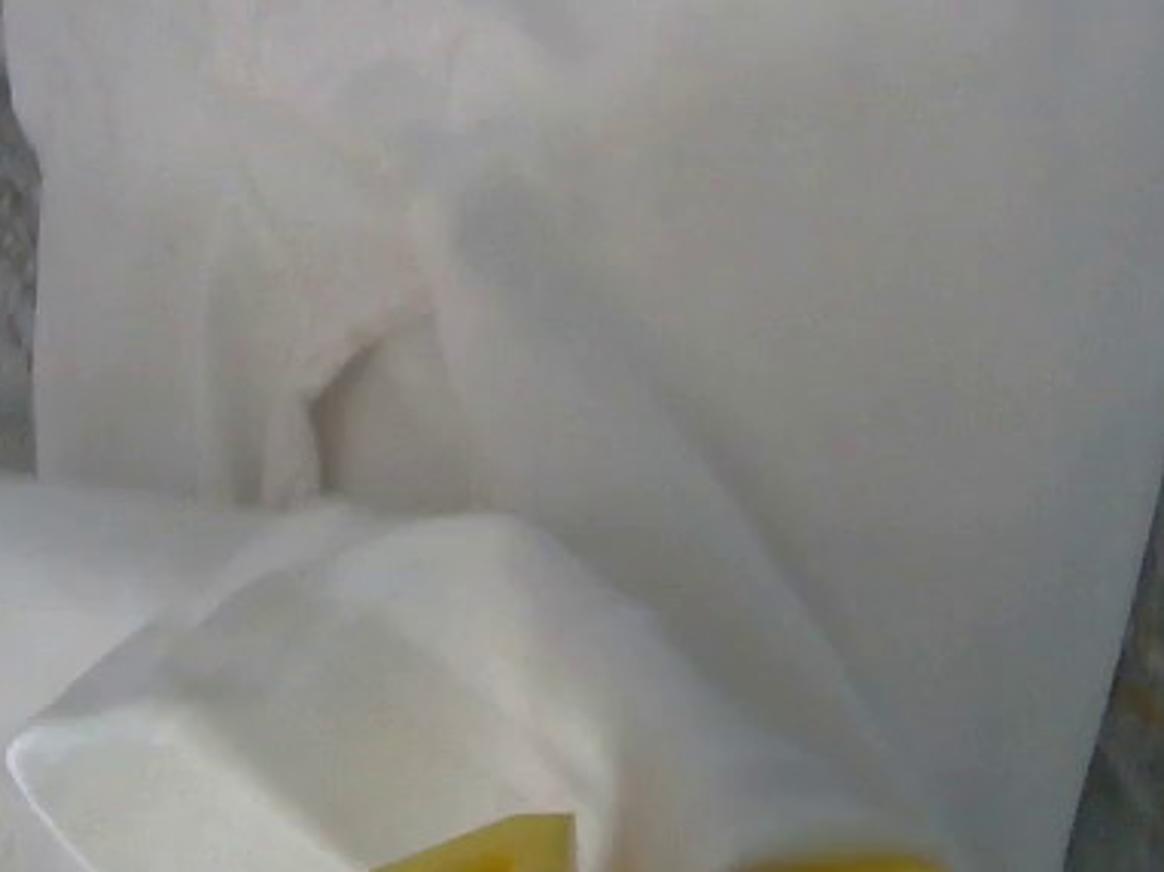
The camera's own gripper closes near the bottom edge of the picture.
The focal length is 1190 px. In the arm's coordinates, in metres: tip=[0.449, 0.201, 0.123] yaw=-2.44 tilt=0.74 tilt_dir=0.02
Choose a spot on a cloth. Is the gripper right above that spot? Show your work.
Cloth: at (796, 138)
Spot straight below the gripper: (1022, 641)
Gap right in the picture ≈ -0.034 m
Gap up in the picture ≈ 0.079 m
Picture right, in the arm's axes = (cos(yaw), sin(yaw)) = (cos(-2.44), sin(-2.44)) = (-0.764, -0.645)
Picture up, in the arm's axes = (-sin(yaw), cos(yaw)) = (0.645, -0.764)
Move = gap right × picture right + gap up × picture up = -0.034 × (-0.764, -0.645) + 0.079 × (0.645, -0.764) = (0.077, -0.038) m
Goal = tip + move = (0.449, 0.201) + (0.077, -0.038) = (0.526, 0.163) m
Length of the move = √(0.077² + (-0.038)²) = 0.086 m
Lined up (within 0.02 m)? 0.086 ≥ 0.02, so no
